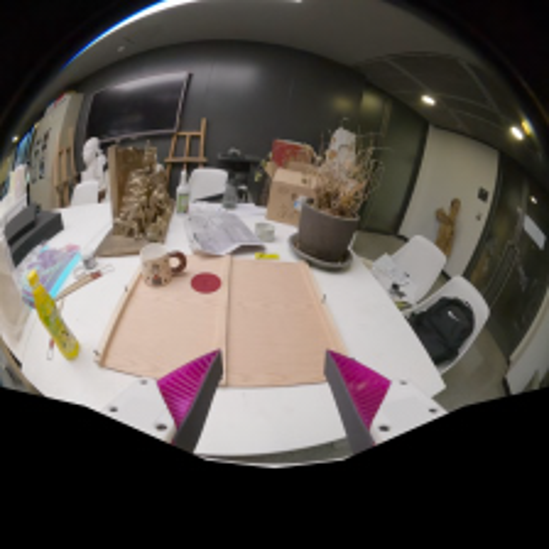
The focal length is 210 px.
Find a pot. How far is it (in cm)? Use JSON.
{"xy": [327, 231], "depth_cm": 72.5}
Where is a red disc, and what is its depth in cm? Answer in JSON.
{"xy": [207, 283], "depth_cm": 60.0}
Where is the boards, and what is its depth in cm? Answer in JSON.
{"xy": [241, 319], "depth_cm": 51.6}
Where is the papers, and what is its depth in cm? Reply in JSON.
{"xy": [231, 234], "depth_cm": 86.0}
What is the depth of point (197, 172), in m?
1.747
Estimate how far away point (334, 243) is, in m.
0.753
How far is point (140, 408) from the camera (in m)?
0.069
